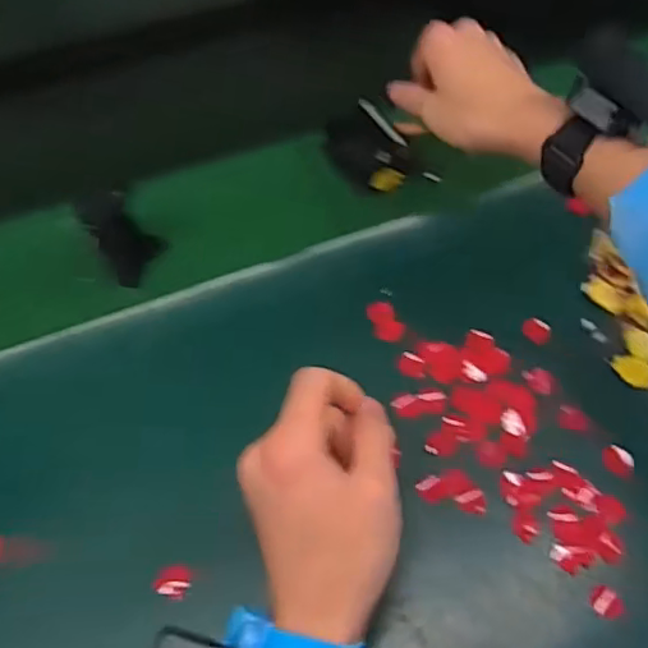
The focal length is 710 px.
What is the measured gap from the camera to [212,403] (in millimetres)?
482

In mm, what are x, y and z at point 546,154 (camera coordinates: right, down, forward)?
(135, -103, 409)

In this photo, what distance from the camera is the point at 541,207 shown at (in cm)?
50.8

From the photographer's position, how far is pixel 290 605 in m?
0.35

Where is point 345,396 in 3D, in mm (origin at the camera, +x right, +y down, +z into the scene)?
(14, 37, 389)

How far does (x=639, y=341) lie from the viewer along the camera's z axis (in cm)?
46.8

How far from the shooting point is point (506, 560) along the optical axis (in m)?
0.42

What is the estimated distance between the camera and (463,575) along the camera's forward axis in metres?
0.42

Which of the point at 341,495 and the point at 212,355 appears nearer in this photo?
the point at 341,495

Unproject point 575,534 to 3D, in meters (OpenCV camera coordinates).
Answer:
(0.150, 0.122, 0.422)

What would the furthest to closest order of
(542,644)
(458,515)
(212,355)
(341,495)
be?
(212,355) → (458,515) → (542,644) → (341,495)

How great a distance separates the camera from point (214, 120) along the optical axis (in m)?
0.81

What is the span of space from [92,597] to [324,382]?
200 mm

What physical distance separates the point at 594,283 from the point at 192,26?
0.51m

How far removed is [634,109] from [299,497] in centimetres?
26.7

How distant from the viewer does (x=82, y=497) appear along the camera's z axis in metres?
0.47

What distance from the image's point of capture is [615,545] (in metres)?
0.42

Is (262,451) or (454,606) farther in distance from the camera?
(454,606)

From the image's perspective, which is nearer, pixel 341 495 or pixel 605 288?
pixel 341 495

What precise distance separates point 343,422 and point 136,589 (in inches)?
6.59

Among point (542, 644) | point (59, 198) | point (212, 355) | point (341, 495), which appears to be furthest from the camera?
point (59, 198)

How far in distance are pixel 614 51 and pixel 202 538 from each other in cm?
37.7

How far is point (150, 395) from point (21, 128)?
392mm
